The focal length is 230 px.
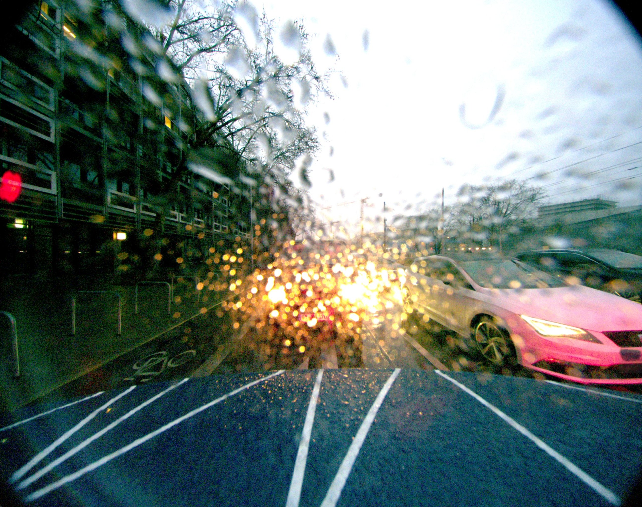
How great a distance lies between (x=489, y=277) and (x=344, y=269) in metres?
2.93

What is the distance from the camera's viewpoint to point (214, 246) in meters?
31.4

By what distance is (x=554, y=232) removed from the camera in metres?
39.9

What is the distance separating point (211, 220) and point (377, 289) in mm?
28276

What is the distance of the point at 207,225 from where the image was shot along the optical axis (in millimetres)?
29175

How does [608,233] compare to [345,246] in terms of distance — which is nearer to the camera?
[608,233]

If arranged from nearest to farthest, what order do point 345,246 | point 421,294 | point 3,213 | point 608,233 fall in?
point 421,294
point 3,213
point 608,233
point 345,246

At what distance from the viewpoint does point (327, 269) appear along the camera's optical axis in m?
5.20

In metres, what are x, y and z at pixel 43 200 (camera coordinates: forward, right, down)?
(10.49, -12.97, -2.57)

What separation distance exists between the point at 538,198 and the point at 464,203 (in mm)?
19151

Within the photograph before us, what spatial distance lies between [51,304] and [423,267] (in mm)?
11396

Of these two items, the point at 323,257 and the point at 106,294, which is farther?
the point at 106,294

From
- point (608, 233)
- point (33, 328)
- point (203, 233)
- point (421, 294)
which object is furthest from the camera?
point (608, 233)

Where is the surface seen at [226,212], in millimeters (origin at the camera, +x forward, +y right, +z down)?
(32599, -13800, -6340)

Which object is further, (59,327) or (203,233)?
(203,233)

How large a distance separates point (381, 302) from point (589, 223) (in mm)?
46224

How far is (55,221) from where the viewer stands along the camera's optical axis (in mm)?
10984

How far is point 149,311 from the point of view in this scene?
6777 millimetres

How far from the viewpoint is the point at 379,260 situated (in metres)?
11.7

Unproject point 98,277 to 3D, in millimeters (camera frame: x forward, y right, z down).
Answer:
(14320, -14197, 1390)

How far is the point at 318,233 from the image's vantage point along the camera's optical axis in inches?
2523

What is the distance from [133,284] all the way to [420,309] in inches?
505

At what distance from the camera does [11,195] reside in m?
9.36
